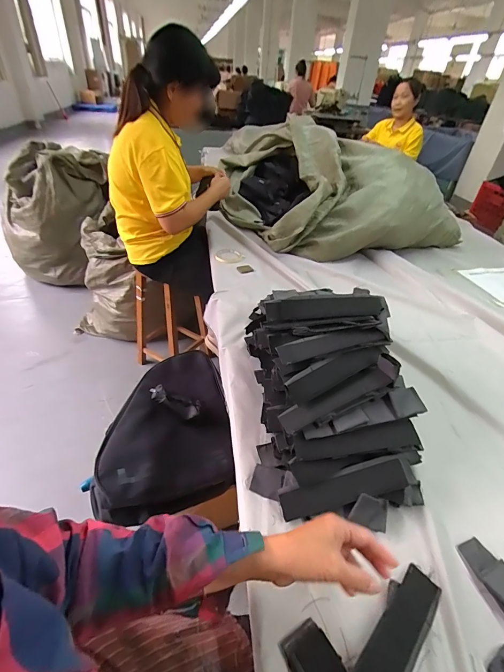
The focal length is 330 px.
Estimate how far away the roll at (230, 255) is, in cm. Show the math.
Opposite edges: (214, 256), (243, 256)
Actual size: about 10.3 cm
Size in the image = 243 - 214 = 29 px
Depth = focal length * actual size / size in the image = 330 * 10.3 / 29 = 117.2 cm
